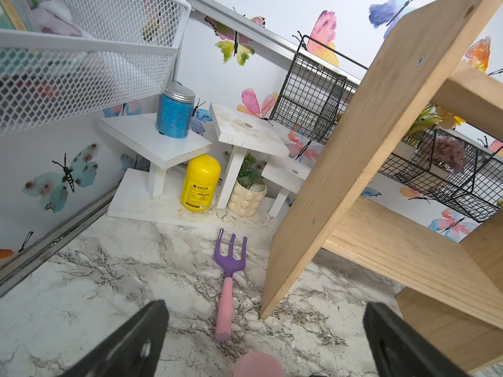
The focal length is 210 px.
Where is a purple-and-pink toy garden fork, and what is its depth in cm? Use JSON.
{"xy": [228, 262], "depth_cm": 45.0}
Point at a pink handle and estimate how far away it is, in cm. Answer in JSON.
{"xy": [225, 304], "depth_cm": 37.0}
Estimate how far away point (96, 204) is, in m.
0.448
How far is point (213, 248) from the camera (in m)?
0.470
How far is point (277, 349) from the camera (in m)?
0.367
